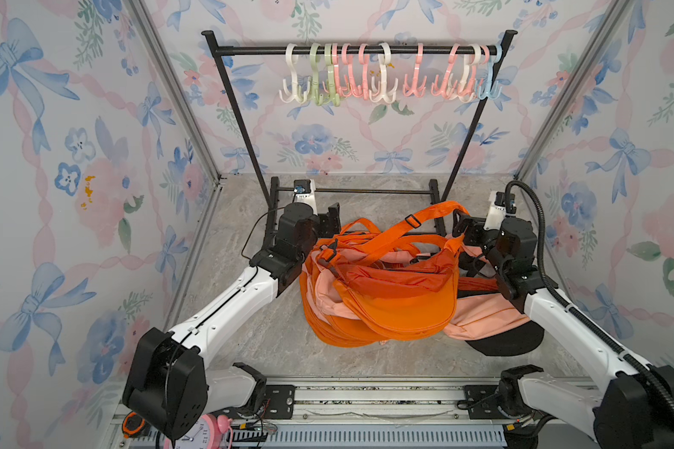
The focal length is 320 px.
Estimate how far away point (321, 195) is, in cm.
118.3
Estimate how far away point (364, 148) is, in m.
1.178
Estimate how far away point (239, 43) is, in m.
0.895
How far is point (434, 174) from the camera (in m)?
1.240
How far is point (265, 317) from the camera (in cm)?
89.3
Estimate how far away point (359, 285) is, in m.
0.746
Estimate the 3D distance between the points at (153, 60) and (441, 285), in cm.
96.2
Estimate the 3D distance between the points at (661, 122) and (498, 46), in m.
0.405
